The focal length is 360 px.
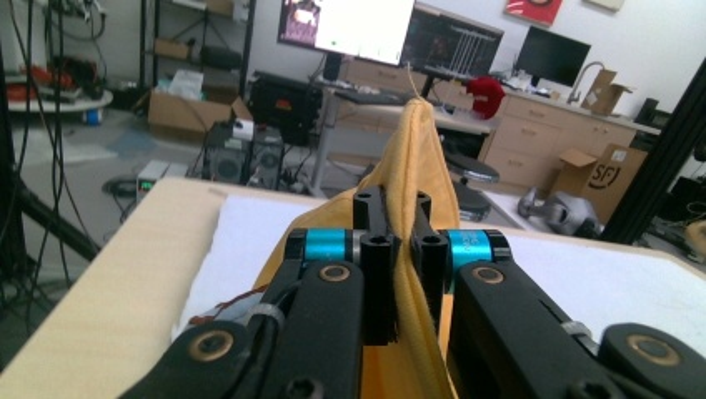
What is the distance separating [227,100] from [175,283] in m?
2.555

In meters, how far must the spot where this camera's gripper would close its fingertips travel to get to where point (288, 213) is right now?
0.359

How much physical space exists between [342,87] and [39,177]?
1425 mm

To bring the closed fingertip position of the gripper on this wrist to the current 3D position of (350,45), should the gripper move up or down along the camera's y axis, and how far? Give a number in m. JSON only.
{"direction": "up", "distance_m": 0.748}

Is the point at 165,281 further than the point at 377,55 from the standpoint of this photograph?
No

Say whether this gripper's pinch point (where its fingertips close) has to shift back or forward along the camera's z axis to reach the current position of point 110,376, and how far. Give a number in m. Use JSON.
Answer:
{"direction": "forward", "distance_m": 0.117}

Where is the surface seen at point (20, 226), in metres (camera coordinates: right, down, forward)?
(-0.897, 0.075, 0.968)

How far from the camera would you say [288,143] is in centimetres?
293.4

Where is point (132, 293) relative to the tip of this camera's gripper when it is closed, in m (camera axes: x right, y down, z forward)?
(-0.193, 0.071, 0.185)

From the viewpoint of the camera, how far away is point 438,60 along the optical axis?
1.934 m

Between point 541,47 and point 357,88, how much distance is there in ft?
7.538

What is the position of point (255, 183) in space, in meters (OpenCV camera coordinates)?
(-0.481, -0.076, 1.784)

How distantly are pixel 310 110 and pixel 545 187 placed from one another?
222.2 cm

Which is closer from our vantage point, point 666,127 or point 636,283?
point 636,283

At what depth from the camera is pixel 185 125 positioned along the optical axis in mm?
2391

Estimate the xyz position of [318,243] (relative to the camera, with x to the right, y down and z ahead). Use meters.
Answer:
(-0.008, 0.010, 0.084)

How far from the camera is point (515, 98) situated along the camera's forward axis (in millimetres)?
2910

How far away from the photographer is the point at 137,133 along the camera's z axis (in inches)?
92.75

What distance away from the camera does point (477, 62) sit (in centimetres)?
190.6

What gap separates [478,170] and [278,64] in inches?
77.95

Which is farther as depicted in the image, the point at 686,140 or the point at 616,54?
the point at 616,54

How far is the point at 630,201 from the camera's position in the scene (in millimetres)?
1367

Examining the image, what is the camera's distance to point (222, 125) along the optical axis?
1.701 metres

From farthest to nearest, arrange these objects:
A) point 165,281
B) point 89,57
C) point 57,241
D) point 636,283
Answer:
point 89,57 > point 57,241 > point 636,283 > point 165,281

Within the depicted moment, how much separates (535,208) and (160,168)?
2374mm

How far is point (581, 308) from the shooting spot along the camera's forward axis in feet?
1.400

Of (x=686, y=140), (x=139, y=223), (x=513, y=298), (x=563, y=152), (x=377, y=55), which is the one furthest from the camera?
(x=563, y=152)
